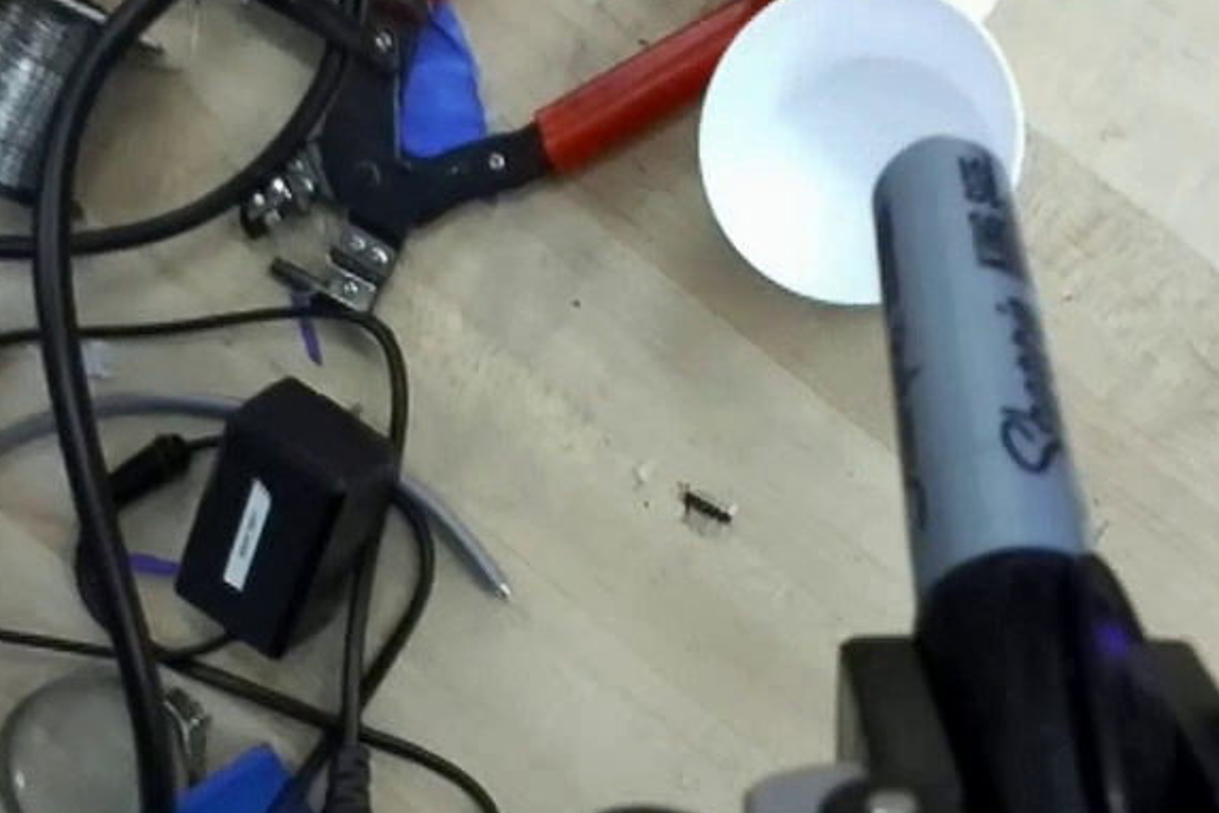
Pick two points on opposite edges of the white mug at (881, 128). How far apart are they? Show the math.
Actual size ≈ 7.3 cm
Opposite edges: (706, 192), (1016, 79)
Size in the image = √((1016 - 706)² + (192 - 79)²) = 330 px
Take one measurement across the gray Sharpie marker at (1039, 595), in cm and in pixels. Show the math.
Actual size ≈ 2.2 cm
Opposite edges: (912, 633), (1110, 574)
Size in the image = √((1110 - 912)² + (633 - 574)²) = 207 px
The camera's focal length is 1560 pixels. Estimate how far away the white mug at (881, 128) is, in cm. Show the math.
Depth = focal length × actual size / size in the image = 1560 × 7.3 / 330 = 34.5 cm
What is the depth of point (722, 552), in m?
0.448
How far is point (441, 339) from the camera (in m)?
0.453
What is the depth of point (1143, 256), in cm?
42.0
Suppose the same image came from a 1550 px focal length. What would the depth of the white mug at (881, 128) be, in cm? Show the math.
Depth = focal length × actual size / size in the image = 1550 × 7.3 / 330 = 34.3 cm
